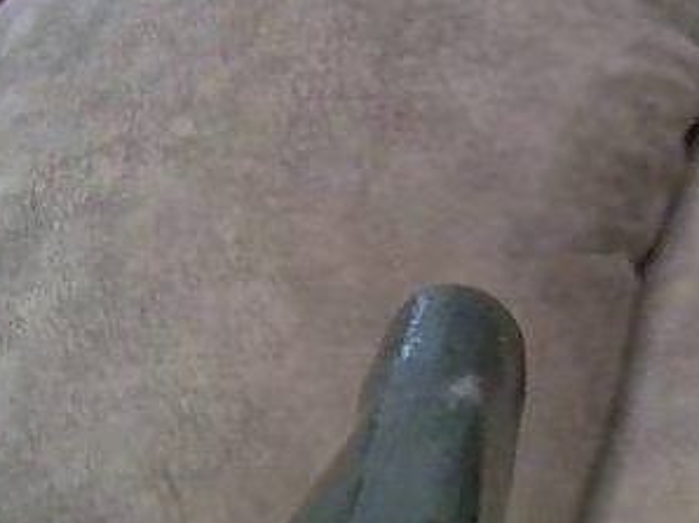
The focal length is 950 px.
The estimated depth of pixel (x=94, y=3) from the camera is 30 cm.
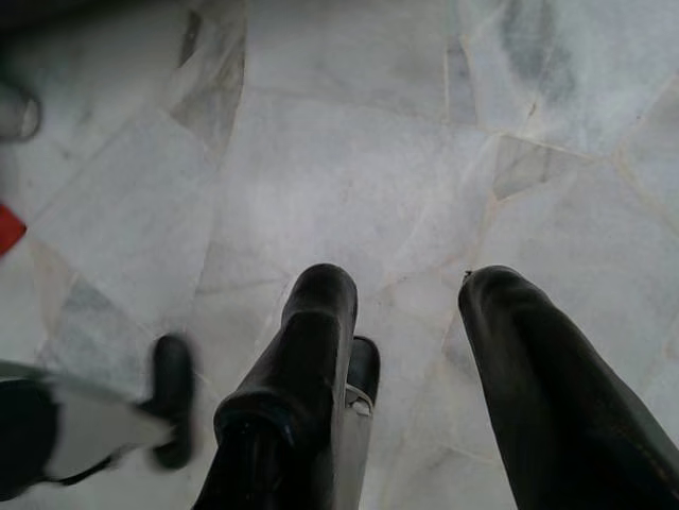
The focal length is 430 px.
The estimated depth of pixel (x=87, y=248) from the camera is 68 cm.
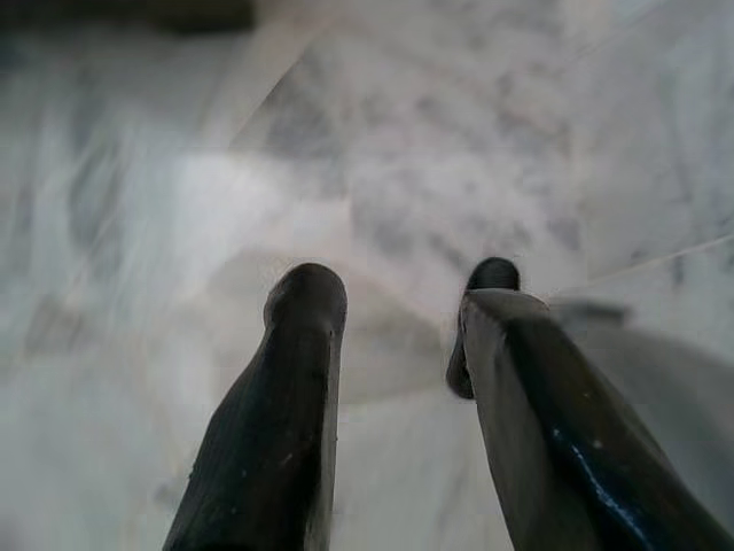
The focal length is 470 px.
The estimated depth of pixel (x=478, y=100) from the camera is 63 cm.
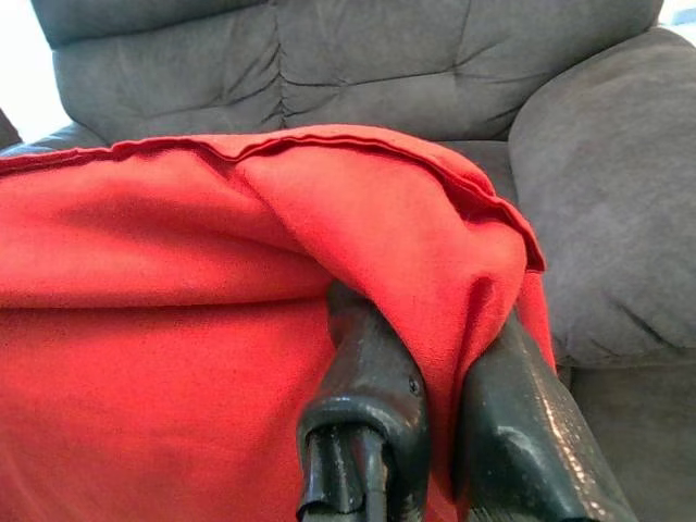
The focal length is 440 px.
The estimated depth of pixel (x=409, y=271) from the camera is 6 cm.
